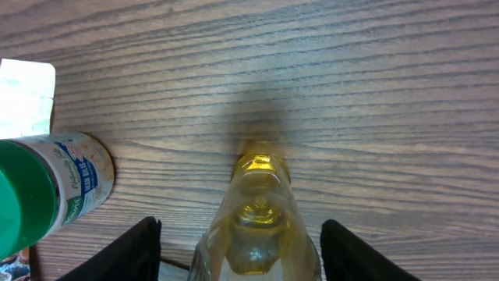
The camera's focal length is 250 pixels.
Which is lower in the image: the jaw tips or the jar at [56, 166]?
the jaw tips
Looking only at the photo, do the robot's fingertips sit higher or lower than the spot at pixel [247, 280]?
higher
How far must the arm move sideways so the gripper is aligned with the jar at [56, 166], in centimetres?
11.6 left
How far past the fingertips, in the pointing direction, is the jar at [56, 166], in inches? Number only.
2.3
